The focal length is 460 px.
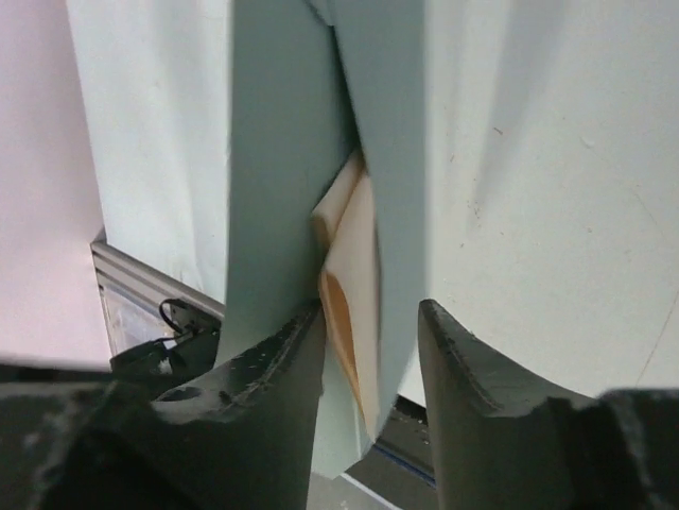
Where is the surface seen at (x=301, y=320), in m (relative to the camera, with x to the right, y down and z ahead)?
(-0.010, 0.017, 0.122)

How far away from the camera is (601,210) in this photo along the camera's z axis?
10.33 inches

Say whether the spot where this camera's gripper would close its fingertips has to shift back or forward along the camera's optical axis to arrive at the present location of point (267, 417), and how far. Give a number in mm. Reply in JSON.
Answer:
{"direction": "back", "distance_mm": 79}

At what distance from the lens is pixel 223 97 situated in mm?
442

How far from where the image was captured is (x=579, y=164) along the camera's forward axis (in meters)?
0.262

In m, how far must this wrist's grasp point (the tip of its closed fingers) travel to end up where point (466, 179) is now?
0.193

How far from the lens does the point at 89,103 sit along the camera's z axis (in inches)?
23.79

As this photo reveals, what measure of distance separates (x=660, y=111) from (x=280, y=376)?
0.252 m

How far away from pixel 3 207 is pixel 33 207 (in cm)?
3.4

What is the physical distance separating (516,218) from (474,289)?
2.51 inches

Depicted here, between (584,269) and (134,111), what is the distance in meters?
0.504

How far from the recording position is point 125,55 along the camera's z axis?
522mm

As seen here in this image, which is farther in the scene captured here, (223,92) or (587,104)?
(223,92)

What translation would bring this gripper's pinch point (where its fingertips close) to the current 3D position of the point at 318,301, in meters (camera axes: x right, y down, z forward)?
(-0.016, -0.002, 0.003)

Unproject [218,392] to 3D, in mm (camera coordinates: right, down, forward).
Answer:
(-20, 22, 75)

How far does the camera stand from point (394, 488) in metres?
0.450

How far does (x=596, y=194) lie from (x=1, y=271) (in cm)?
71.4

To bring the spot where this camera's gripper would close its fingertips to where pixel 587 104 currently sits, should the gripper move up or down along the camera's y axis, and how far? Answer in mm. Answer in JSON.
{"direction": "up", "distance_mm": 104}

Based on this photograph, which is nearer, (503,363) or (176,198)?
(503,363)

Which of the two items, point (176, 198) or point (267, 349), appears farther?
point (176, 198)

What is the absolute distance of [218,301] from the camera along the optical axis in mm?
553

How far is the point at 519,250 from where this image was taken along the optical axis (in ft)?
0.989

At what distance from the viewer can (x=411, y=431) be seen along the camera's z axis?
0.415m

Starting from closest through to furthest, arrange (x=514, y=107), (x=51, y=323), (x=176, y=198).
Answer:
(x=514, y=107) → (x=176, y=198) → (x=51, y=323)

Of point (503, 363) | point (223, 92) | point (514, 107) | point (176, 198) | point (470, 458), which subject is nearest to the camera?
point (470, 458)

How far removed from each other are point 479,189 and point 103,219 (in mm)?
573

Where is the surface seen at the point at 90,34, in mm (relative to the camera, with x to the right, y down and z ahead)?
(-292, -259, 554)
